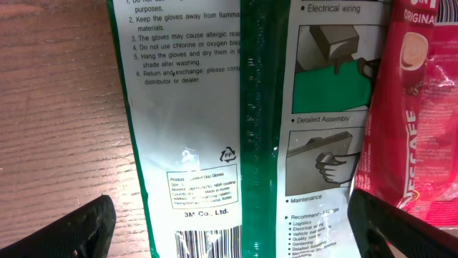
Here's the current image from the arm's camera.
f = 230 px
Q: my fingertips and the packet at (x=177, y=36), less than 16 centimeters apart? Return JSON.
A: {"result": true}
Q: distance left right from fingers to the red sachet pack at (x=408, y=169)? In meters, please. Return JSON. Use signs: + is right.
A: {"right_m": 0.082}
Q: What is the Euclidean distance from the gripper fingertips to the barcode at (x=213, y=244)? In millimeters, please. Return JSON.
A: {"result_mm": 46}
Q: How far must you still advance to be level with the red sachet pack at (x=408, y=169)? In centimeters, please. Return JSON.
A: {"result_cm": 1.6}
